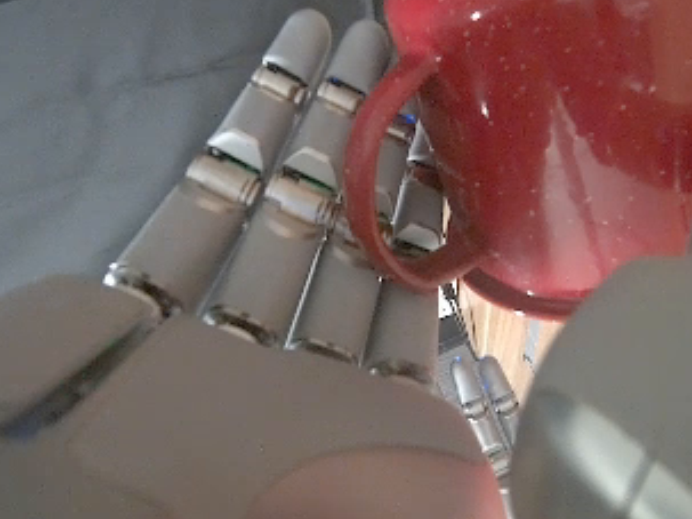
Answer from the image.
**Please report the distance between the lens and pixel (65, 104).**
54 centimetres

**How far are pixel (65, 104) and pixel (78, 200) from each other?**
12 centimetres

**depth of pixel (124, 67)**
52 centimetres

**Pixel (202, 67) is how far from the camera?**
54 centimetres

